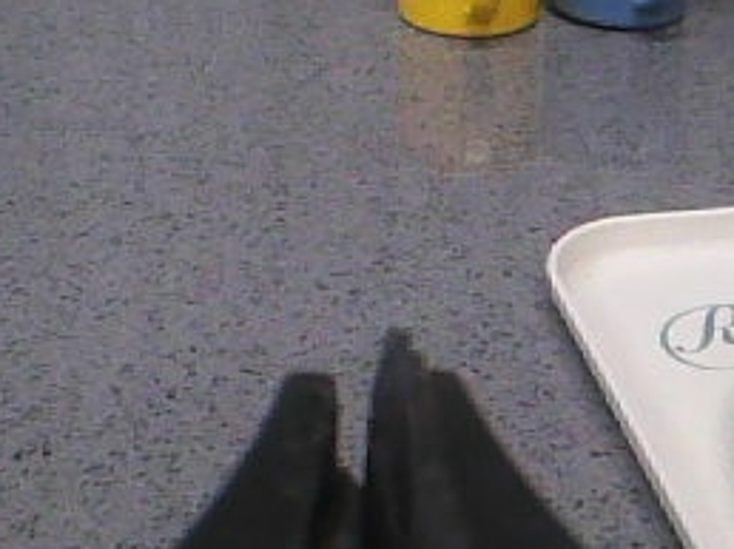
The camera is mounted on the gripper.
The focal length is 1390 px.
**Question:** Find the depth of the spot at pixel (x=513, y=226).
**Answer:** Its depth is about 476mm.

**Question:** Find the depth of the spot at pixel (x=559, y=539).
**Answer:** Its depth is about 91mm.

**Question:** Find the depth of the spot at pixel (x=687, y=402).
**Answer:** Its depth is about 387mm.

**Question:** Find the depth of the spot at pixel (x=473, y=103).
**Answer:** Its depth is about 566mm.

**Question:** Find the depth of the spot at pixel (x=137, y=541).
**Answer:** Its depth is about 340mm.

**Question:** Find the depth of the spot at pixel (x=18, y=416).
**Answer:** Its depth is about 382mm.

